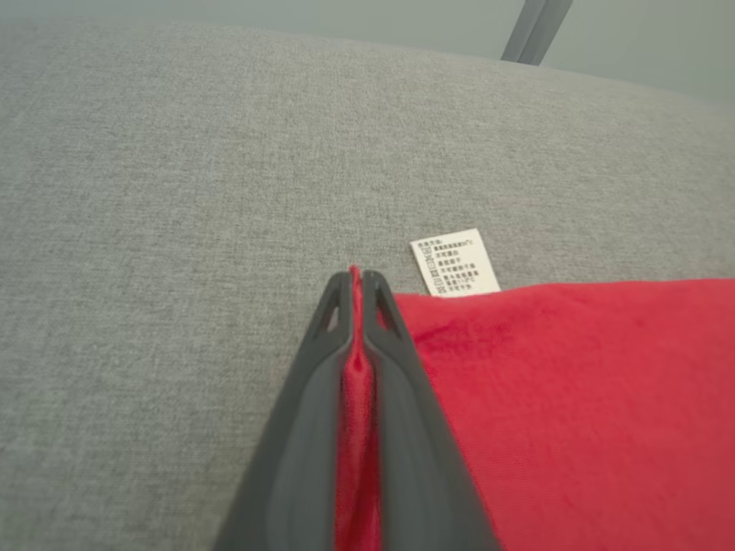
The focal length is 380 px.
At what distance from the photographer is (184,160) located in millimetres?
148

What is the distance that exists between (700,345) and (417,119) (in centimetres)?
15.0

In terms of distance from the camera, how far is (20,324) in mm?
101

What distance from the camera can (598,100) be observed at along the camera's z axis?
24.7 cm

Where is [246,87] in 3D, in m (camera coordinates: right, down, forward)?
(-0.062, -0.098, 0.186)

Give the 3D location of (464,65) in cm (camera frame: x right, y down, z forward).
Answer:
(6.6, -14.2, 24.8)

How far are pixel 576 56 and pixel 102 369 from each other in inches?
29.05

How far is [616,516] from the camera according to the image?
9.9 cm

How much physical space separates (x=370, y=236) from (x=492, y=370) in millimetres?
61

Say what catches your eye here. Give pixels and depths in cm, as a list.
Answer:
- care label (456, 262): 13.9 cm

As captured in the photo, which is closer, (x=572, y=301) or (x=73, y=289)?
(x=73, y=289)

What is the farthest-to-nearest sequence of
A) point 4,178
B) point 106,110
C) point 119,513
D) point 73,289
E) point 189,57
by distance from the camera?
point 189,57, point 106,110, point 4,178, point 73,289, point 119,513

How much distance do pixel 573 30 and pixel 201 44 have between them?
0.582m

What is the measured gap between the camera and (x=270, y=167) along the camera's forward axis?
0.153 metres

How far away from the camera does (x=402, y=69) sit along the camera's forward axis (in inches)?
8.98

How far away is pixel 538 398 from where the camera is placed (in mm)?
114

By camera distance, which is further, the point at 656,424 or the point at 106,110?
the point at 106,110

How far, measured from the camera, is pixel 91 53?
0.623 ft
